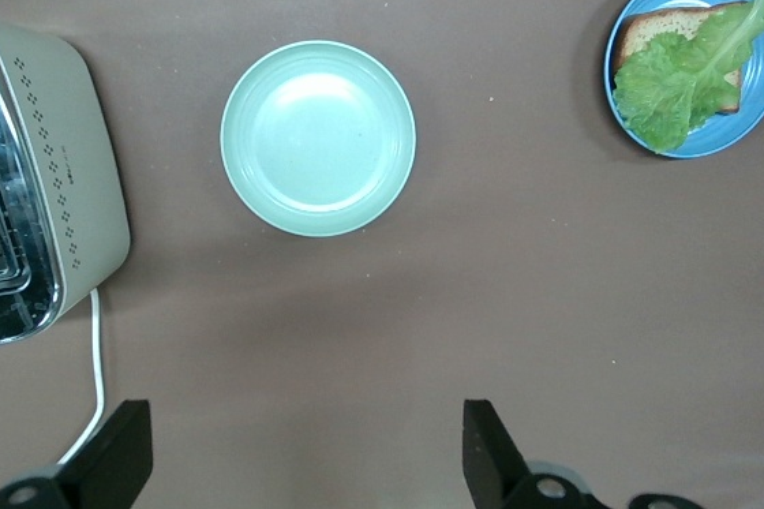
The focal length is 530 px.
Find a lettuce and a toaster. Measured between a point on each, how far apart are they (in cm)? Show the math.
Lettuce: pixel (673, 88), depth ≈ 53.1 cm
Toaster: pixel (8, 164), depth ≈ 36.8 cm
Difference in the image plane ≈ 57.7 cm
Depth difference = 53.1 − 36.8 = 16.3 cm
Distance = √(difference in the image plane² + depth difference²) = √(57.7² + 16.3²) = 60.0 cm
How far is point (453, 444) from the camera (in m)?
0.639
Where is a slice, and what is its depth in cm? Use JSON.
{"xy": [640, 27], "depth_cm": 53.5}
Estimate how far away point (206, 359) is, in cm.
59.9
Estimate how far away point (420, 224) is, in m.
0.584
